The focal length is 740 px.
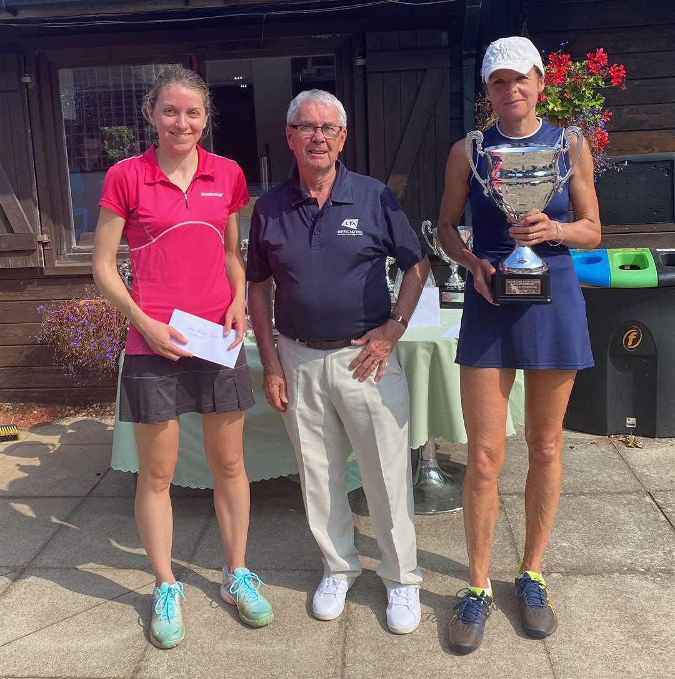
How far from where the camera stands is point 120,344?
495 centimetres

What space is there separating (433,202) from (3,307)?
10.5 ft

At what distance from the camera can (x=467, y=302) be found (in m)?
2.39

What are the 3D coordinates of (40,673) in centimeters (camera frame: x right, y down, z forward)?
(-96, 107, 238)

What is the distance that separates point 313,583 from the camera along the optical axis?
2.87 m

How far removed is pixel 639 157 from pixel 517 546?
287 cm

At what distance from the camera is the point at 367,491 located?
8.50ft

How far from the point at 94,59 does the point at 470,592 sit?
441cm

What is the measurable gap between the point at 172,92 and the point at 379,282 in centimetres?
88

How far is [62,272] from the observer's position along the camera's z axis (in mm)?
5258

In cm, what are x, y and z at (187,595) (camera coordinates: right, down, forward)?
(-57, 97, 280)

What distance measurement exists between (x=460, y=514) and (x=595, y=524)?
592mm

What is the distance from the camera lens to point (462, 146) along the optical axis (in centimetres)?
232

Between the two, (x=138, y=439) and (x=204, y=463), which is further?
(x=204, y=463)

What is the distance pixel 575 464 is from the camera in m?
3.93

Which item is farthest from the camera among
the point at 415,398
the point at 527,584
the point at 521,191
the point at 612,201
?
the point at 612,201

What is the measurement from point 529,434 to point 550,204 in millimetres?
765

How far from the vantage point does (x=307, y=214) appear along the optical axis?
93.3 inches

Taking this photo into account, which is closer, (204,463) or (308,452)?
(308,452)

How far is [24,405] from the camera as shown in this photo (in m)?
5.47

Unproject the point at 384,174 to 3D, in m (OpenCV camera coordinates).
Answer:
(0.32, -1.13, 5.07)

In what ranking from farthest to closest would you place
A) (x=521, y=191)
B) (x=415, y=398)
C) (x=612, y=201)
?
1. (x=612, y=201)
2. (x=415, y=398)
3. (x=521, y=191)

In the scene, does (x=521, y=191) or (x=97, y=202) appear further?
(x=97, y=202)
